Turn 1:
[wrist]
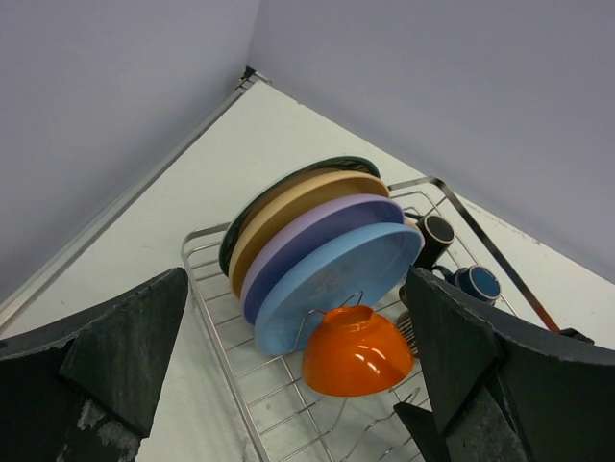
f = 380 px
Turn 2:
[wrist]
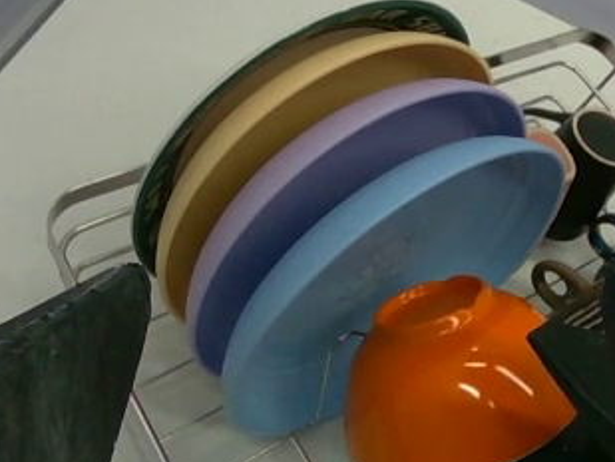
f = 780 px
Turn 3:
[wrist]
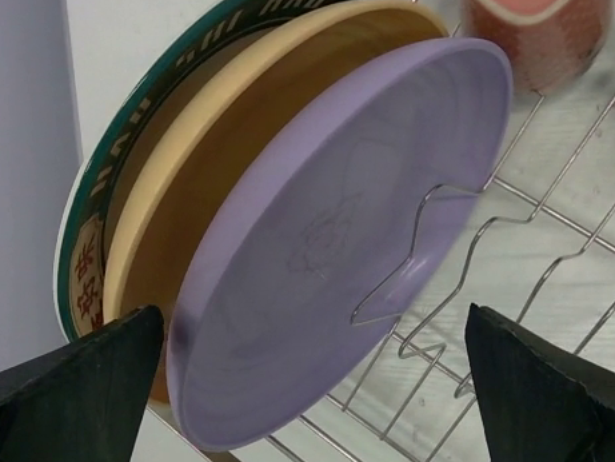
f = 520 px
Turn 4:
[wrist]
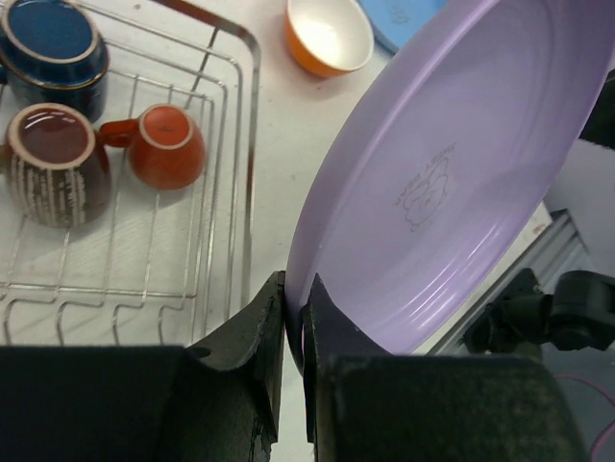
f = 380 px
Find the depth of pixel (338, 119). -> 18.7 inches.
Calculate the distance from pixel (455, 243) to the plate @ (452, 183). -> 2.0 inches.
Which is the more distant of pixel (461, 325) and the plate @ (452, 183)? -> Pixel (461, 325).
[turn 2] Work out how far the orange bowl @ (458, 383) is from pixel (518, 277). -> 9.0 inches.
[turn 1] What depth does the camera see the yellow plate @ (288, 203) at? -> 12.5 inches.
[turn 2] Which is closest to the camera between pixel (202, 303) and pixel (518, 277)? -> Pixel (202, 303).
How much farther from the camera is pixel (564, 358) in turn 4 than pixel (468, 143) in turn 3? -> 14.6 inches.
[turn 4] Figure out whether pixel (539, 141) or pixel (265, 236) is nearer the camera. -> Pixel (539, 141).
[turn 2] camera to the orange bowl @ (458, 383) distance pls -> 12.6 inches.
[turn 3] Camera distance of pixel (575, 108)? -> 11.0 inches.
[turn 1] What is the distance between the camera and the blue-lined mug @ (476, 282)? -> 18.6 inches.
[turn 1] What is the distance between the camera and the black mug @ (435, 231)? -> 19.7 inches.
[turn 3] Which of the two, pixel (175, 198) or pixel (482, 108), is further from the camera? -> Pixel (482, 108).
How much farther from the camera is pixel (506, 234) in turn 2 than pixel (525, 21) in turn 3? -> 8.8 inches.
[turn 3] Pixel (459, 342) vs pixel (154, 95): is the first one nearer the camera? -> Nope.
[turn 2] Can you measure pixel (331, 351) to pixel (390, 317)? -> 1.9 inches.
